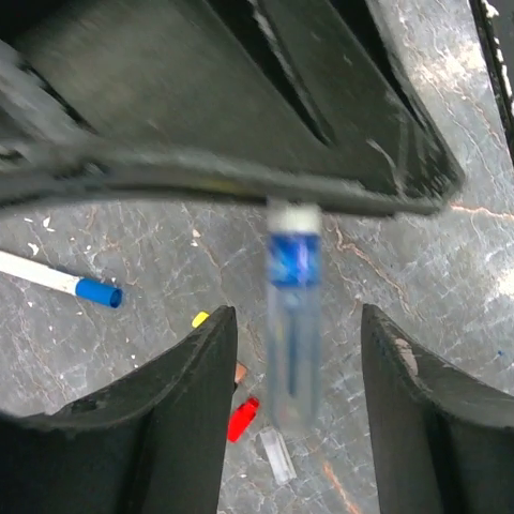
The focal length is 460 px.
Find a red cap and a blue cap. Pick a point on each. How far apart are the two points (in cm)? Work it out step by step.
Red cap: at (244, 414), depth ≈ 32.4 cm
Blue cap: at (96, 291), depth ≈ 33.9 cm
Gap across the image ≈ 14.0 cm
Depth gap = 33.9 − 32.4 = 1.5 cm
Total distance = √(gap across the image² + depth gap²) = √(14.0² + 1.5²) = 14.1 cm
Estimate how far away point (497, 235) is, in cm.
27.6
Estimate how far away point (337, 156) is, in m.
0.091
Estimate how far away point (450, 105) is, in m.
0.273
